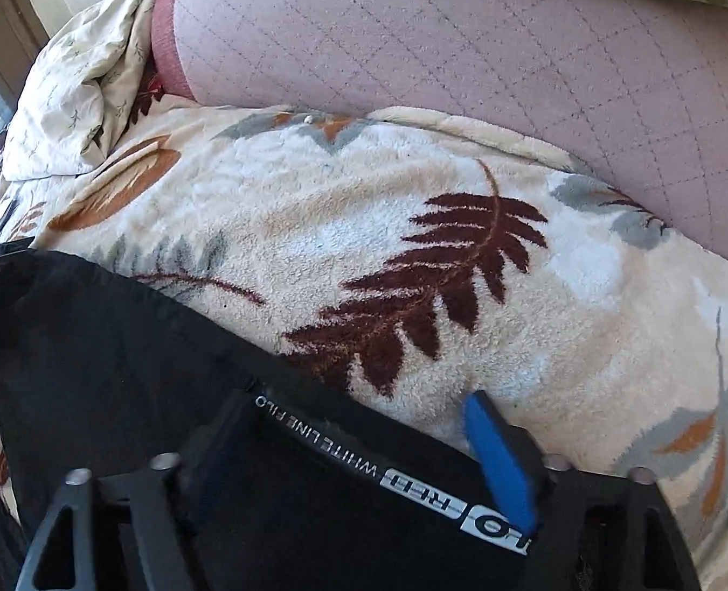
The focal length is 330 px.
Operator: Work out whether the quilted pink cushion near (471,42) or the point at (101,458) is the more distant one.
Robot: The quilted pink cushion near (471,42)
Operator: How far is the point at (468,480) from me, looking through this camera, in centimetres?
Robot: 9.3 cm
Operator: What depth does the camera see the point at (552,341) at, in centimetres?
Robot: 12.0 cm
Operator: What's the range from the camera to the point at (618,326), in centimetres?
Robot: 11.8 cm
Operator: Find the depth of the point at (84,393). (in centimetres)
Robot: 11.7 cm
Operator: camera to the point at (498,492) distance pls
(in centimetres)
Robot: 7.6 cm
Operator: Tell me how far into the scene the point at (216,572) sits, measured from the camera. (in centimetres)
Robot: 7.9 cm
